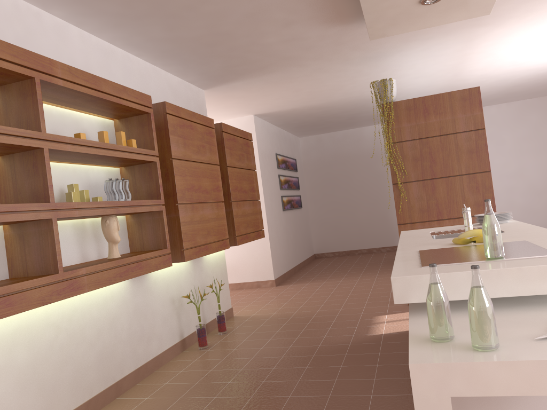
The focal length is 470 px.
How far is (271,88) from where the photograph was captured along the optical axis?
5481 millimetres

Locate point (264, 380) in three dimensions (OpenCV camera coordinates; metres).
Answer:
(-0.06, 1.15, 3.10)

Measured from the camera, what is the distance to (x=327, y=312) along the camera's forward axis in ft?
15.8

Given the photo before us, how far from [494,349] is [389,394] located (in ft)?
4.95

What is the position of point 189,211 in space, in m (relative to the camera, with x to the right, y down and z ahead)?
(-0.65, 0.05, 3.66)

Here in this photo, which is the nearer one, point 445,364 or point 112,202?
point 445,364

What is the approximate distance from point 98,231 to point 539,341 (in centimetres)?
255

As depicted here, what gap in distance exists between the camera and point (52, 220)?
226cm

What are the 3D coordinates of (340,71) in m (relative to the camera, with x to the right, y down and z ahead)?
(0.73, -1.45, 5.15)

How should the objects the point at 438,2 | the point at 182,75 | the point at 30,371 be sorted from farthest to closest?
1. the point at 182,75
2. the point at 438,2
3. the point at 30,371

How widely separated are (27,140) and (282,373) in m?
2.11

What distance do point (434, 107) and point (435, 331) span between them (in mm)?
3547

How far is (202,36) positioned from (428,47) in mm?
2341

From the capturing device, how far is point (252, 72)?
15.7 ft

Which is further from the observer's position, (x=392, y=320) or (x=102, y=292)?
(x=392, y=320)

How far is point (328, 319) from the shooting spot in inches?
177

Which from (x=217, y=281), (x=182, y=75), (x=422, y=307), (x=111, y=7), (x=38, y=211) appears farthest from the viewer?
(x=217, y=281)

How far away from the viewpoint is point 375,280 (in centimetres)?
627

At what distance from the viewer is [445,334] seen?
4.59 feet

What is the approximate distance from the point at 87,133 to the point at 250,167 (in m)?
2.37

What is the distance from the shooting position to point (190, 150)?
3.81 meters

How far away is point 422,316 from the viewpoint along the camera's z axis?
1.73 m

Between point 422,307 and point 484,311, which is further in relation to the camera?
point 422,307
